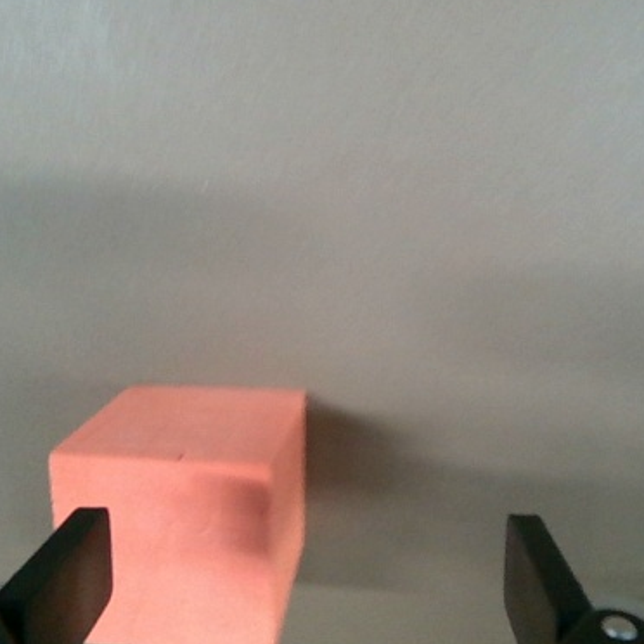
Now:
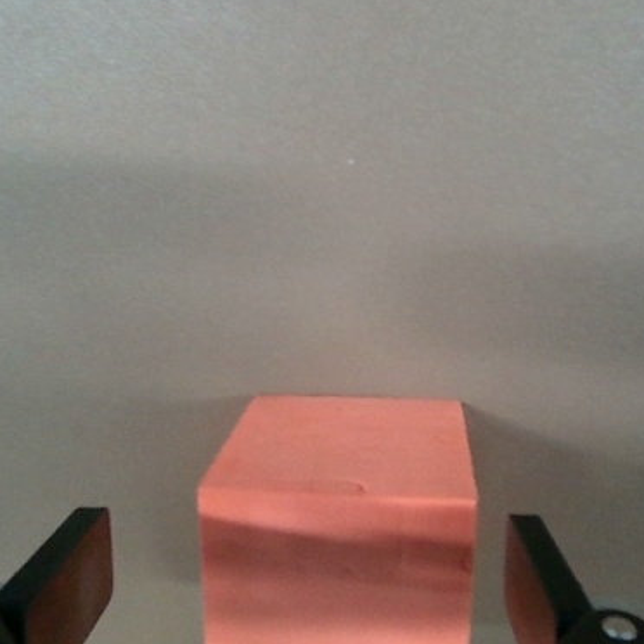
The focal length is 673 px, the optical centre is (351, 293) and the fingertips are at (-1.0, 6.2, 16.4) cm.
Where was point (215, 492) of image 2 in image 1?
[64, 458]
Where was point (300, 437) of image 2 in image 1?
[153, 417]
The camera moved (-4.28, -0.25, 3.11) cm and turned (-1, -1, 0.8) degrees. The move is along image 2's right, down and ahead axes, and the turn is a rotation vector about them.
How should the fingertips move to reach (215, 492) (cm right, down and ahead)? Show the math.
In image 1: (64, 458)
Lens distortion: small
With the camera's turn undone = (64, 458) rotated by (1, 1, -0.8) degrees = (81, 448)
Disparity in x = 81 - 215 = -134 px
Pixels from centre = 81 - 351 = -270 px
Depth = (focal length * move right - pixels from centre * move ahead) / disparity = (673 * (-4.28) - (-270) * 3.11) / (-134) = (-2880.44 - (-839.7)) / (-134) = -2040.74 / (-134) = 15.2 cm
Right of the camera = (x - centre x) * depth / focal length = (215 - 351) * 15.2 / 673 = -3.1 cm
Down from the camera = (y - centre y) * depth / focal length = (492 - 293) * 15.2 / 673 = 4.5 cm
From the fingertips = (right, down, depth) - fingertips = (-3.1, 4.5, 15.2) - (-1.0, 6.2, 16.4) = (-2.1, -1.7, -1.2) cm
Is that point where the fingertips would close? no
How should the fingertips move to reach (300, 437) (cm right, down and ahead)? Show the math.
In image 1: (153, 417)
Lens distortion: small
With the camera's turn undone = (153, 417) rotated by (1, 1, -0.8) degrees = (168, 407)
Disparity in x = 168 - 300 = -132 px
Pixels from centre = 168 - 351 = -183 px
Depth = (focal length * move right - pixels from centre * move ahead) / disparity = (673 * (-4.28) - (-183) * 3.11) / (-132) = (-2880.44 - (-569.13)) / (-132) = -2311.31 / (-132) = 17.5 cm
Right of the camera = (x - centre x) * depth / focal length = (300 - 351) * 17.5 / 673 = -1.3 cm
Down from the camera = (y - centre y) * depth / focal length = (437 - 293) * 17.5 / 673 = 3.7 cm
From the fingertips = (right, down, depth) - fingertips = (-1.3, 3.7, 17.5) - (-1.0, 6.2, 16.4) = (-0.3, -2.5, 1.1) cm
Is that point where the fingertips would close? no
